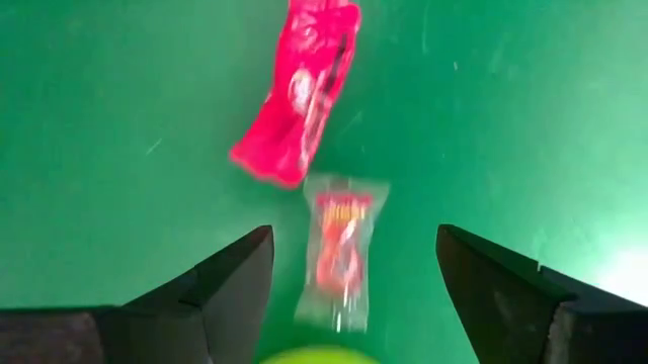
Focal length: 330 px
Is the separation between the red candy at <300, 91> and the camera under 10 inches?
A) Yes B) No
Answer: A
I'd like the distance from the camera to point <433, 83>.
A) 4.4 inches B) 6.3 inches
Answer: B
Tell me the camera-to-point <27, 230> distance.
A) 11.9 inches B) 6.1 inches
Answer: B
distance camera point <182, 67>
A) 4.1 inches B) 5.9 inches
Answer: B
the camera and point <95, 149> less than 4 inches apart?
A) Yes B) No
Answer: B
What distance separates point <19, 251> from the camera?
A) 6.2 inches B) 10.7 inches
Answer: A
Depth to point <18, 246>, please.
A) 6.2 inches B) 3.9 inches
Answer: A
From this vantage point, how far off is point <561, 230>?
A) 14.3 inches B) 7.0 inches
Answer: B
